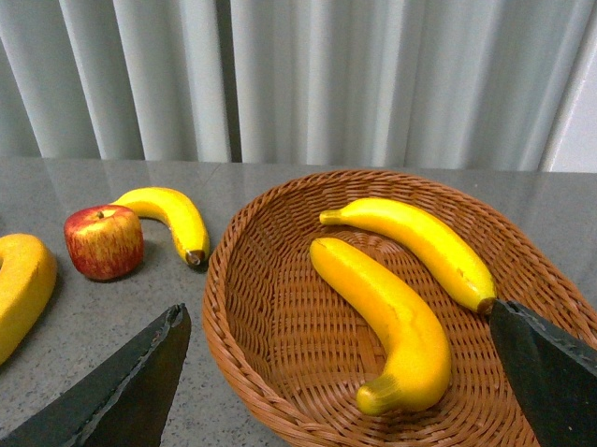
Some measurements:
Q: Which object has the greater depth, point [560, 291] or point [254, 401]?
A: Point [560, 291]
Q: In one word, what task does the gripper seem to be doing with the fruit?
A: Sorting
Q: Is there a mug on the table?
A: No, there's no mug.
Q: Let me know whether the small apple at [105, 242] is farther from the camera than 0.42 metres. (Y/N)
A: N
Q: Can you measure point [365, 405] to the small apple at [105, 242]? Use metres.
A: ~0.266 metres
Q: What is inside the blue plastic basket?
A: The basket is brown and woven, not blue plastic; it holds two bananas.
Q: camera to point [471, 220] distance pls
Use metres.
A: ~0.366 metres
